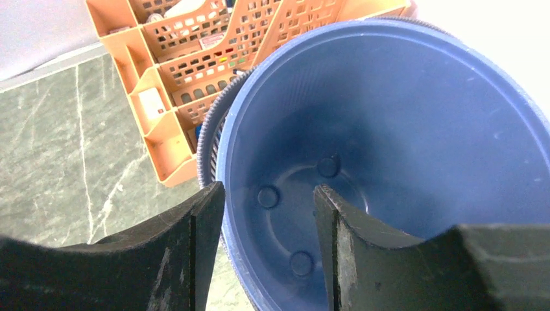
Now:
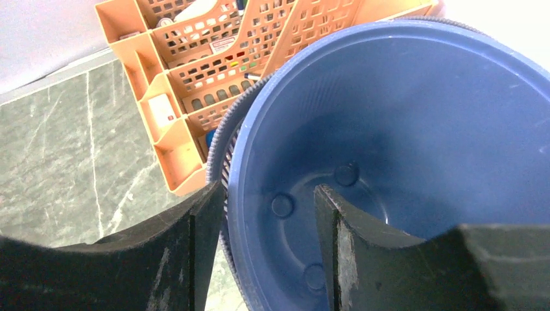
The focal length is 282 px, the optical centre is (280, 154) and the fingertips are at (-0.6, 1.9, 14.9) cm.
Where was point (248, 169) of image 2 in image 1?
[234, 162]
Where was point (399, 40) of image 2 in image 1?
[370, 38]
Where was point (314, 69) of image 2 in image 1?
[296, 62]
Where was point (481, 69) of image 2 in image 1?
[443, 64]
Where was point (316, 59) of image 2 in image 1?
[298, 53]
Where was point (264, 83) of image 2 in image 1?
[247, 76]
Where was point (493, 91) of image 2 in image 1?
[453, 84]
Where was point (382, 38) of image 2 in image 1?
[356, 36]
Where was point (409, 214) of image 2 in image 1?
[389, 205]
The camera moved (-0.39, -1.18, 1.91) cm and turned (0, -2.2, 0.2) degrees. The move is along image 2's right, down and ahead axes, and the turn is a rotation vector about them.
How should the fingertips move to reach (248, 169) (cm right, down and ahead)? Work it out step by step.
In image 1: (234, 162)
Lens distortion: small
With the camera's turn undone = (234, 162) rotated by (0, 2.2, -0.2) degrees = (245, 162)
Shift in y = 162 − 169 = -7 px, too small to triangulate
Estimated depth ≈ 15.8 cm
Right of the camera = (x − centre x) × depth / focal length = (248 − 280) × 15.8 / 282 = -1.8 cm
Down from the camera = (y − centre y) × depth / focal length = (169 − 154) × 15.8 / 282 = 0.8 cm
From the fingertips = (right, down, depth) − fingertips = (-1.8, 0.8, 15.8) − (-0.6, 1.9, 14.9) = (-1.2, -1.1, 0.9) cm
Between the fingers? maybe
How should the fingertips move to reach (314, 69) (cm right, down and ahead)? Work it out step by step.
In image 1: (296, 62)
Lens distortion: small
With the camera's turn undone = (296, 62) rotated by (0, 2.2, -0.2) degrees = (307, 62)
Shift in x = 307 − 314 = -7 px, too small to triangulate
Estimated depth ≈ 18.6 cm
Right of the camera = (x − centre x) × depth / focal length = (314 − 280) × 18.6 / 282 = 2.2 cm
Down from the camera = (y − centre y) × depth / focal length = (69 − 154) × 18.6 / 282 = -5.6 cm
From the fingertips = (right, down, depth) − fingertips = (2.2, -5.6, 18.6) − (-0.6, 1.9, 14.9) = (2.8, -7.5, 3.7) cm
Between the fingers? no
